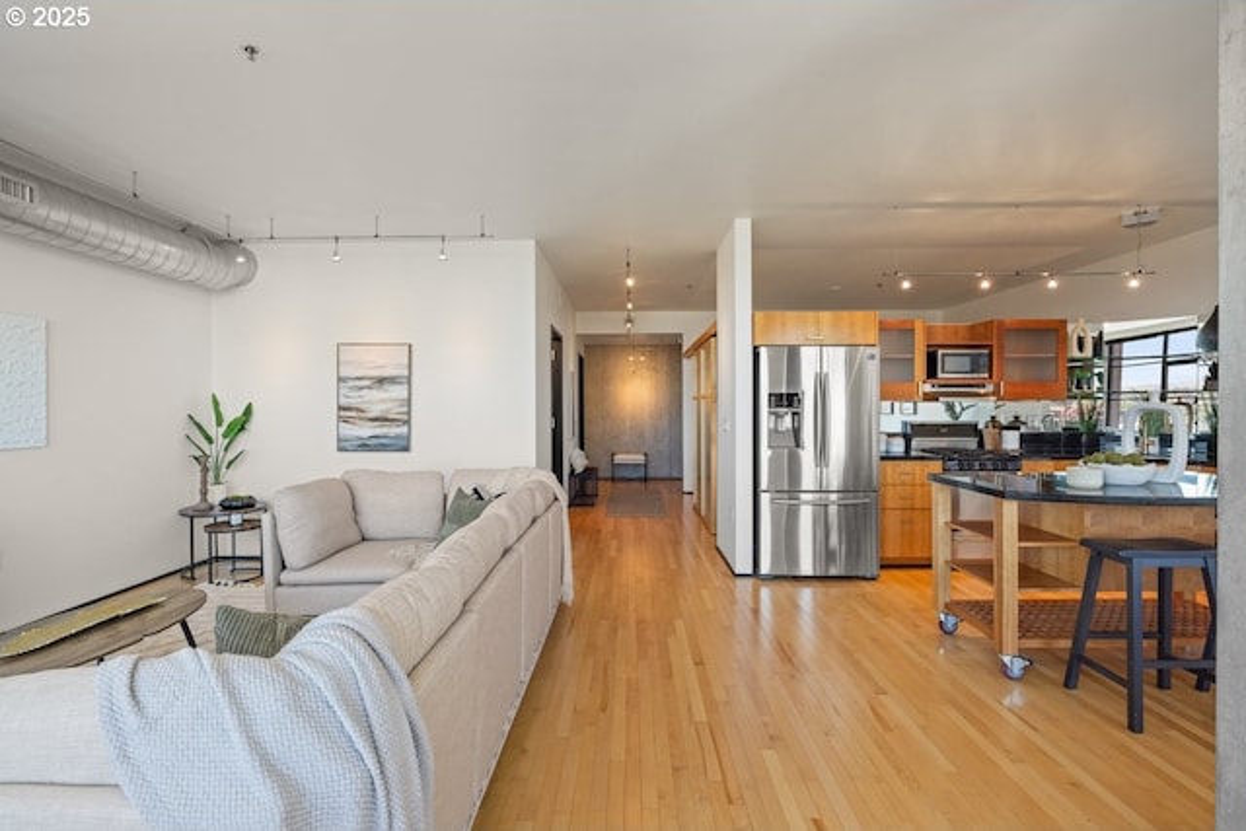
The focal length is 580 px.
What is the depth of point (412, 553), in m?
3.562
